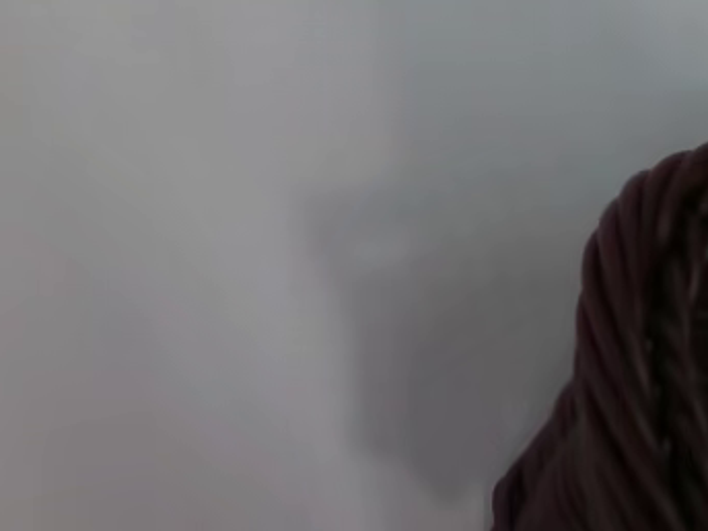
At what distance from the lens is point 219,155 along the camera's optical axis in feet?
0.951

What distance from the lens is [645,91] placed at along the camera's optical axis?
0.331 meters

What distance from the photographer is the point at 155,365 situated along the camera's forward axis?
27.2 cm

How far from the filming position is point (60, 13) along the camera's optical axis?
0.292 metres

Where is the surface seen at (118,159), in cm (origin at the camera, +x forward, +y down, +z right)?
(28.2, -2.4, -5.3)

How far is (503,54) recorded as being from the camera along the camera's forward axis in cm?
32.4

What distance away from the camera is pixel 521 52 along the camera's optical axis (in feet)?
1.069

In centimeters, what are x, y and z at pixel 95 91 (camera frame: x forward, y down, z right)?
(28.7, -4.0, -5.8)

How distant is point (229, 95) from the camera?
0.973 ft

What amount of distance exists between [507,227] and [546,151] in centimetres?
2.5

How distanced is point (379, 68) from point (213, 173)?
0.053 m

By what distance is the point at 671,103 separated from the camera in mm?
332

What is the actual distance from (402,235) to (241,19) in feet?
0.217

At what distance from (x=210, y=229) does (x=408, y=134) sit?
57mm

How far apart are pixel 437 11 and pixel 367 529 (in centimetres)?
13.4

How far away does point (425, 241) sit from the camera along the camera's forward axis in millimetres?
297

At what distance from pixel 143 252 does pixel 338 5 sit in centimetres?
8.5

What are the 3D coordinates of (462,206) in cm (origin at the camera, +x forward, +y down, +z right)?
(30.3, -1.4, 2.6)
